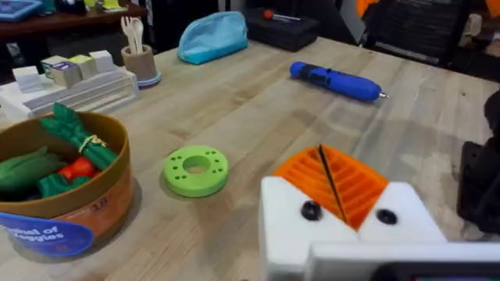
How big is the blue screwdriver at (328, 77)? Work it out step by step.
Physical size ≈ 22.2 cm
Edge pixels: (291, 65), (386, 97)
Apparent size = √((386 - 291)² + (97 - 65)²) = 100 px
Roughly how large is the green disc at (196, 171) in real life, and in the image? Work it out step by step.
Physical size ≈ 8.3 cm
Edge pixels: (164, 171), (227, 171)
Apparent size = 227 - 164 = 63 px
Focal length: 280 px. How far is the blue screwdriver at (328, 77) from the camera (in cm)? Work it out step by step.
Distance from the camera = focal length × physical size / apparent size = 280 × 22.2 / 100 = 62.2 cm
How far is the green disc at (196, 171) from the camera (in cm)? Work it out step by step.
Distance from the camera = focal length × physical size / apparent size = 280 × 8.3 / 63 = 36.9 cm
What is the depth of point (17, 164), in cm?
27.4
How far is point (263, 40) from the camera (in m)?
0.848
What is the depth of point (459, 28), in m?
1.373
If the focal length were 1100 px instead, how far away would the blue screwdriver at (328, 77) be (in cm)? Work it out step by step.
Distance from the camera = focal length × physical size / apparent size = 1100 × 22.2 / 100 = 244.2 cm
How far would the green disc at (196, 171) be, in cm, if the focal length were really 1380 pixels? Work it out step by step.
Distance from the camera = focal length × physical size / apparent size = 1380 × 8.3 / 63 = 181.8 cm
